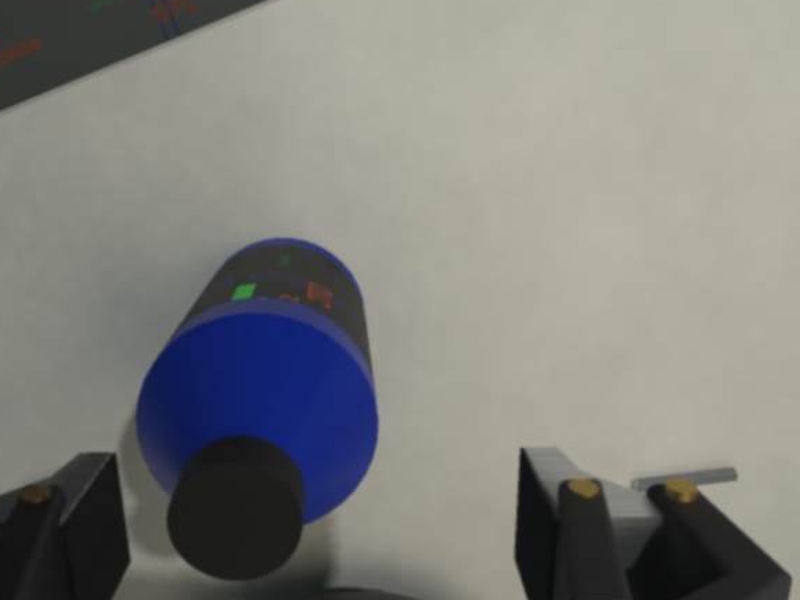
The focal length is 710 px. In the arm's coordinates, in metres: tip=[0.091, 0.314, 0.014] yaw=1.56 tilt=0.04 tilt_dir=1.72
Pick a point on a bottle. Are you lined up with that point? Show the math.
Bottle: at (260, 408)
Going straight down, the gripper lands at: (324, 392)
Error right in the image ≈ -0.016 m
Error up in the image ≈ 0.001 m
Image right, in the arm's axes = (cos(yaw), sin(yaw)) = (cos(1.56), sin(1.56)) = (0.011, 1.000)
Image up, in the arm's axes = (-sin(yaw), cos(yaw)) = (-1.000, 0.011)
Move = error right * image right + error up * image up = -0.016 * (0.011, 1.000) + 0.001 * (-1.000, 0.011) = (-0.001, -0.016) m
Goal = tip + move = (0.091, 0.314) + (-0.001, -0.016) = (0.090, 0.298) m
Distance to move = sqrt((-0.001)^2 + (-0.016)^2) = 0.016 m
Lined up (within 0.02 m)? 0.016 < 0.02, so yes
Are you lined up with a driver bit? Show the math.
Driver bit: at (695, 476)
Going straight down, the gripper lands at: (324, 392)
Error right in the image ≈ 0.166 m
Error up in the image ≈ -0.097 m
Image right, in the arm's axes = (cos(yaw), sin(yaw)) = (cos(1.56), sin(1.56)) = (0.011, 1.000)
Image up, in the arm's axes = (-sin(yaw), cos(yaw)) = (-1.000, 0.011)
Move = error right * image right + error up * image up = 0.166 * (0.011, 1.000) + (-0.097) * (-1.000, 0.011) = (0.099, 0.165) m
Goal = tip + move = (0.091, 0.314) + (0.099, 0.165) = (0.190, 0.479) m
Distance to move = sqrt(0.099^2 + 0.165^2) = 0.192 m
Lined up (within 0.02 m)? 0.192 >= 0.02, so no
